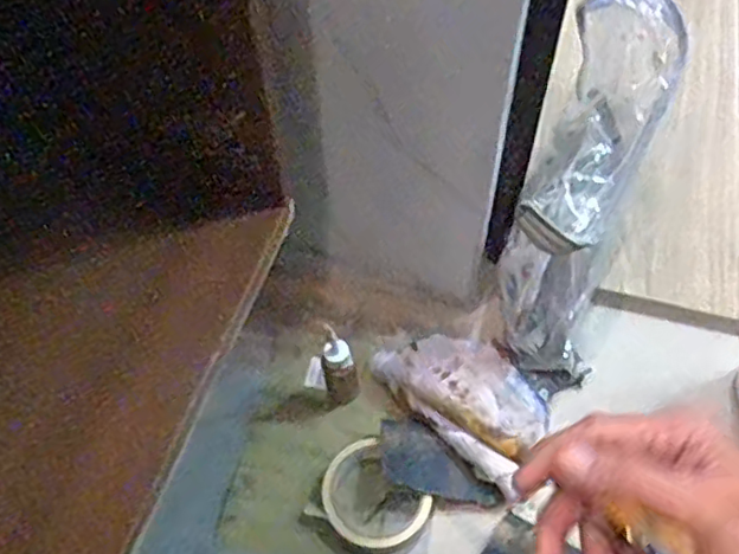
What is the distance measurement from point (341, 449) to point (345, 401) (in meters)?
0.045

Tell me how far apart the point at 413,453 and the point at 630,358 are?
0.275 m

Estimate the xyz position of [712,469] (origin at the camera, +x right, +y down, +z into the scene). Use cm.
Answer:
(14.8, 8.3, 30.5)

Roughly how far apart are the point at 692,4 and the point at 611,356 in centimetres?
58.0

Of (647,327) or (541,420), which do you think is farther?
(647,327)

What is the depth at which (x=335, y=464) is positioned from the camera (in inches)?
25.49

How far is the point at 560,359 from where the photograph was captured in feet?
2.292

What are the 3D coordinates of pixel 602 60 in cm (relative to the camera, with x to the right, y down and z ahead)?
(22.7, -21.1, 69.3)

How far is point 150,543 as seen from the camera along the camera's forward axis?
24.53 inches

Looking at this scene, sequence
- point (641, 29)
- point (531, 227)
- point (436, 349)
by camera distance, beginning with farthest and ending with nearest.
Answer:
point (436, 349) > point (641, 29) > point (531, 227)

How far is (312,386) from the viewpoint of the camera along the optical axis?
0.710 m

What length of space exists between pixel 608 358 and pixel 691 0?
0.585m

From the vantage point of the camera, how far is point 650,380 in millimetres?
761

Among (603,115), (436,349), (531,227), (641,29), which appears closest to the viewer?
(531,227)

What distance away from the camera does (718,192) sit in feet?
2.665

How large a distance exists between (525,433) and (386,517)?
0.489ft

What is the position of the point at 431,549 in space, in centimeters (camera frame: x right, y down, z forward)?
(5.4, 23.5, 61.9)

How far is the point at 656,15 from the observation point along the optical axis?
0.624 meters

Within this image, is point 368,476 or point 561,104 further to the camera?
point 561,104

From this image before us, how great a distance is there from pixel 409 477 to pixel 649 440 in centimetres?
35.6

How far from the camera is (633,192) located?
2.614 feet

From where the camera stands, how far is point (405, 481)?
64.0cm

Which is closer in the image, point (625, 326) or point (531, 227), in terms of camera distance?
point (531, 227)
